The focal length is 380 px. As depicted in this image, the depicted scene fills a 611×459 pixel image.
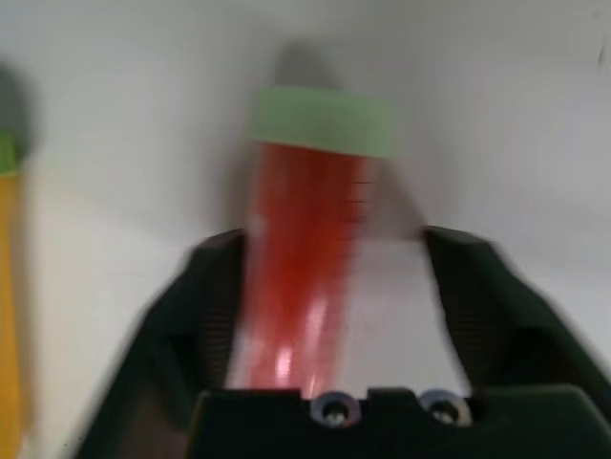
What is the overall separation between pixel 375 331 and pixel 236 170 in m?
0.062

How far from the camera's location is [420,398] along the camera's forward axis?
0.188ft

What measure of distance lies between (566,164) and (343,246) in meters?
0.073

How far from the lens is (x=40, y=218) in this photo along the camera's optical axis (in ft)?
0.371

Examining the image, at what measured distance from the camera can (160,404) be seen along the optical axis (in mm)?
66

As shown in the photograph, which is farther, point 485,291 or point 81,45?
point 81,45

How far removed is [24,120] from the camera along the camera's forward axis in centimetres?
10.8

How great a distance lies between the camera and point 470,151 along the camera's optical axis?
0.107 meters

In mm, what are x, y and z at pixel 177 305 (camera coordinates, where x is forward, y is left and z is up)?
(73, 24, -15)

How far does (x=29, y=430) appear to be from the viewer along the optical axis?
0.432ft

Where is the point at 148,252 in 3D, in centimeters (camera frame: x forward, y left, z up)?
(11.5, 4.7, -0.8)

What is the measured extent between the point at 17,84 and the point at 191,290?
8.5cm

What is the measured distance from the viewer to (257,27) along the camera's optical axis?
0.325 feet

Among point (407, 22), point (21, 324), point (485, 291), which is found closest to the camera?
point (485, 291)

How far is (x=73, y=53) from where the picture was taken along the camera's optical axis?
0.105 meters

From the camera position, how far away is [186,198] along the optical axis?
11.1cm

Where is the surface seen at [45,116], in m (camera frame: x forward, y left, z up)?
(0.107, 0.074, 0.032)

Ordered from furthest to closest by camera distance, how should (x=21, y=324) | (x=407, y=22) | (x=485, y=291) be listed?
(x=21, y=324) → (x=407, y=22) → (x=485, y=291)

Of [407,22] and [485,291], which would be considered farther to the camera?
[407,22]

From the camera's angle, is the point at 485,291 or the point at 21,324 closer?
the point at 485,291

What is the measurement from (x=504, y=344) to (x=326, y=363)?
50mm

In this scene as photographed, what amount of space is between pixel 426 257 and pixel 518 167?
0.038 metres

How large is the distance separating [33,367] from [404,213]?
0.434 feet
